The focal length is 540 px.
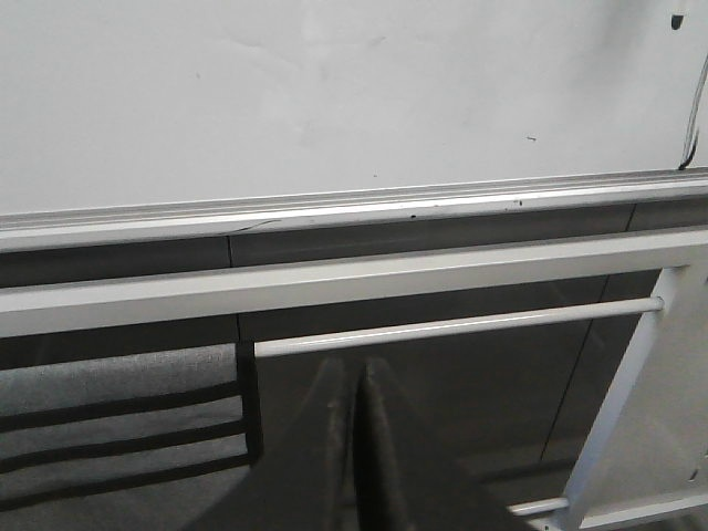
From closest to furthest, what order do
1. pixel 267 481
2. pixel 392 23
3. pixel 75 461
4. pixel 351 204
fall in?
pixel 267 481, pixel 392 23, pixel 351 204, pixel 75 461

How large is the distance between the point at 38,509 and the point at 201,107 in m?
0.324

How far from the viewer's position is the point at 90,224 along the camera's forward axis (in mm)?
275

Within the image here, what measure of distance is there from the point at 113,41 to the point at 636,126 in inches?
10.46

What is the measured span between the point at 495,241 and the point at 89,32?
239mm

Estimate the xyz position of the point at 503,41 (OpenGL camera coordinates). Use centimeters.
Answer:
(7.1, 9.5, -26.0)

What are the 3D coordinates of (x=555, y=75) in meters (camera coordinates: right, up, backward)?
(0.101, 0.084, -0.275)

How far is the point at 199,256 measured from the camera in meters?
0.305

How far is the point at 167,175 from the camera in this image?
0.881ft

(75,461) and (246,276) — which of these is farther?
(75,461)

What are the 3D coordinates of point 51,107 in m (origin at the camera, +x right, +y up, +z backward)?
(-0.133, 0.059, -0.241)

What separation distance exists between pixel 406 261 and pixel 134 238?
0.499 ft

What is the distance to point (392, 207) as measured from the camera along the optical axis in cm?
29.5

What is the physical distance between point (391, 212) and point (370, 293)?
5.8 centimetres

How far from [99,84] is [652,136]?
28.5 centimetres

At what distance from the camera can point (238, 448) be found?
389 millimetres

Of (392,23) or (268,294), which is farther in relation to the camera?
(268,294)

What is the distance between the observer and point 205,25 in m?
0.232

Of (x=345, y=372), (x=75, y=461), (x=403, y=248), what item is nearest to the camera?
(x=345, y=372)

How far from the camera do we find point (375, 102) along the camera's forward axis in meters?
0.265

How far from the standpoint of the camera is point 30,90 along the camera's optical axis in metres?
0.236

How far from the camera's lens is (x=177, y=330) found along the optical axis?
33.1cm

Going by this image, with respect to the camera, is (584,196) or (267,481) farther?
(584,196)
